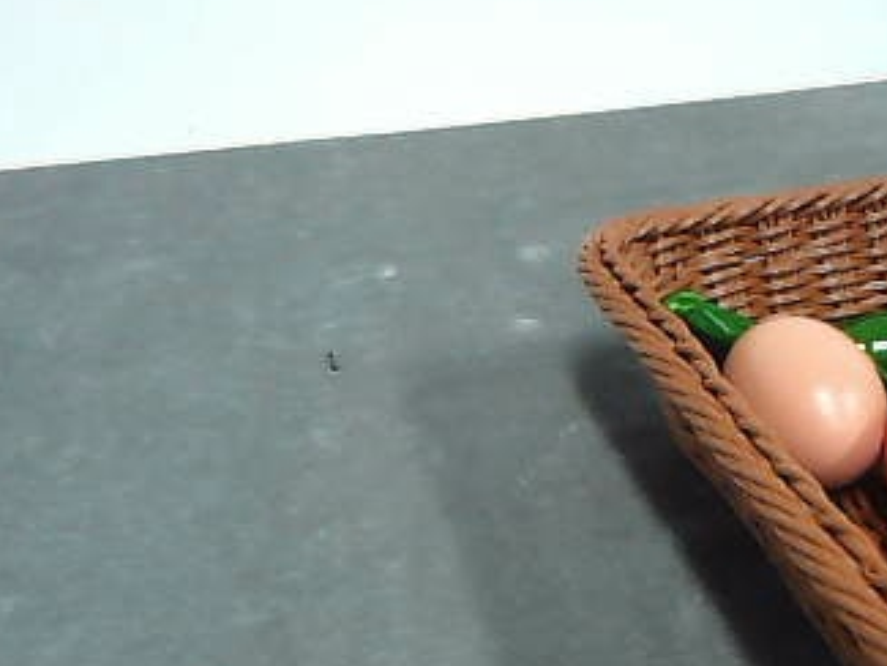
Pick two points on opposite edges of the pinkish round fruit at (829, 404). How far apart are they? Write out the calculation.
Actual size ≈ 5.3 cm
Endpoints: (749, 331), (880, 451)
Apparent size = √((880 - 749)² + (451 - 331)²) = 178 px
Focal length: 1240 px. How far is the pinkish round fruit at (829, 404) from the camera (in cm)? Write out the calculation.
Depth = focal length × actual size / apparent size = 1240 × 5.3 / 178 = 36.9 cm
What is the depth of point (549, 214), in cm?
59.5
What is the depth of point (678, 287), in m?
0.42
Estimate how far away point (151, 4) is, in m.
0.64
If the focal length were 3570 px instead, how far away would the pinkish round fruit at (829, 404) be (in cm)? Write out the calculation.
Depth = focal length × actual size / apparent size = 3570 × 5.3 / 178 = 106.3 cm
